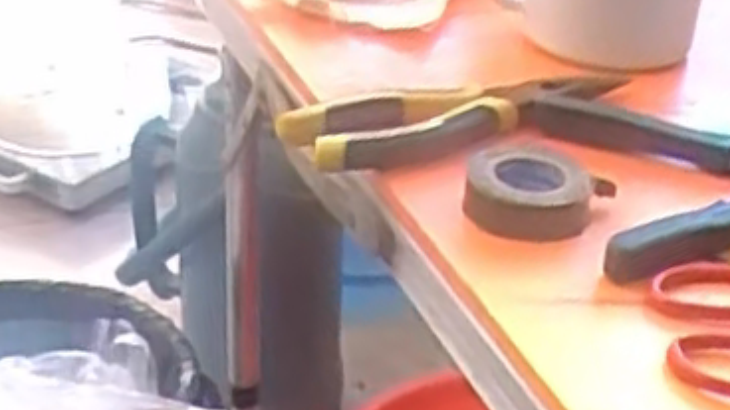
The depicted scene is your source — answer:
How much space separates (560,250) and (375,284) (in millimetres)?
837

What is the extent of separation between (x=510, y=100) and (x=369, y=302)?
769 mm

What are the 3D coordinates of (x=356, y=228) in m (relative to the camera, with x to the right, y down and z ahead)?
(-0.004, 0.011, 0.556)

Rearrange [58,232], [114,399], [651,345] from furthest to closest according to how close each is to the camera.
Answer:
[58,232] > [114,399] > [651,345]

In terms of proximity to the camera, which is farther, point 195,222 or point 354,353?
point 354,353

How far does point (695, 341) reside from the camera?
0.44 m

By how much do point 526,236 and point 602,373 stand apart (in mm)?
84

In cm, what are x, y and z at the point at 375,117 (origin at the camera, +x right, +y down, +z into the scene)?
(0.5, -4.1, 57.3)

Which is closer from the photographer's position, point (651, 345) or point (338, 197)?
point (651, 345)

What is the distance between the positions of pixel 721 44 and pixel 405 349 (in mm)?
653

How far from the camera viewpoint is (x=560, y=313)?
18.43 inches

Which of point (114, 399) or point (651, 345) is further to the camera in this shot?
point (114, 399)

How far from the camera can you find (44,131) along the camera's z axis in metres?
1.63

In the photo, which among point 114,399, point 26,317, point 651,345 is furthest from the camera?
point 26,317

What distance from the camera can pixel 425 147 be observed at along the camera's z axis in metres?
0.56

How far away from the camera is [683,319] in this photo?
0.46 m

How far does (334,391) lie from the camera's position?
1.16m

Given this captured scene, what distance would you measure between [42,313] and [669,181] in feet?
1.94

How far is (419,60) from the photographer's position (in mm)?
669

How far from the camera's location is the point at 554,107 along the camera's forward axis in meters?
0.57

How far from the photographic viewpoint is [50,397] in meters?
0.86

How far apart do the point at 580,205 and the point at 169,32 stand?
1601 mm

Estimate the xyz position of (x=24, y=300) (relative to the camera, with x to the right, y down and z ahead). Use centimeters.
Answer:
(-26.5, 7.5, 97.4)
